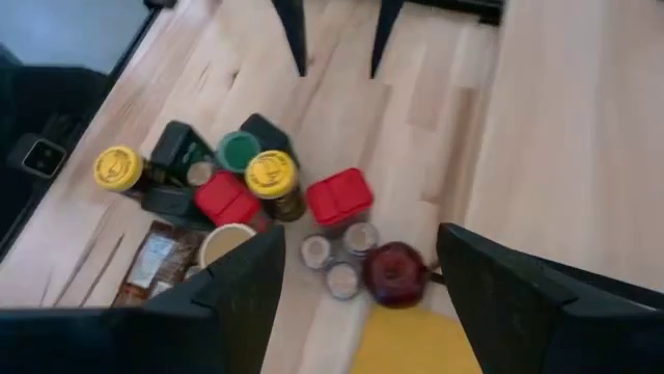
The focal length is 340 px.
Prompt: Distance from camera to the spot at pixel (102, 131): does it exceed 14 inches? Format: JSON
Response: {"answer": true}

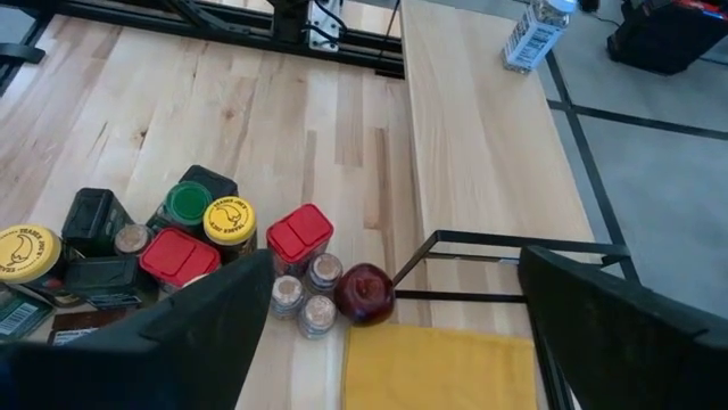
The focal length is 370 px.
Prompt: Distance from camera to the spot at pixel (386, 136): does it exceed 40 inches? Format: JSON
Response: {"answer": false}

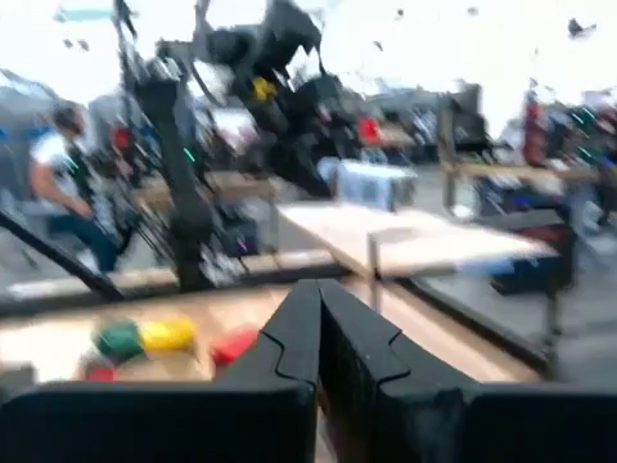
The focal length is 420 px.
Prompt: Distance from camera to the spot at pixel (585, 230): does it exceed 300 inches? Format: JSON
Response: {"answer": false}

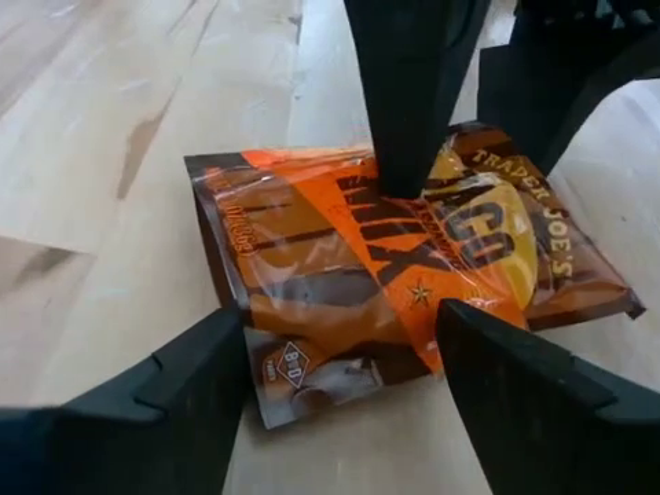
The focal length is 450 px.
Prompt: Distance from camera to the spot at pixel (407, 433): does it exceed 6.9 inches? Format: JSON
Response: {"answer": false}

